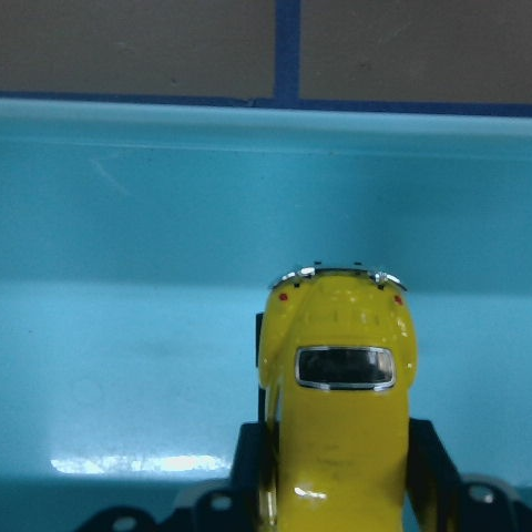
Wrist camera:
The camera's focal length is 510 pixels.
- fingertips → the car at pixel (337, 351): 45 mm.
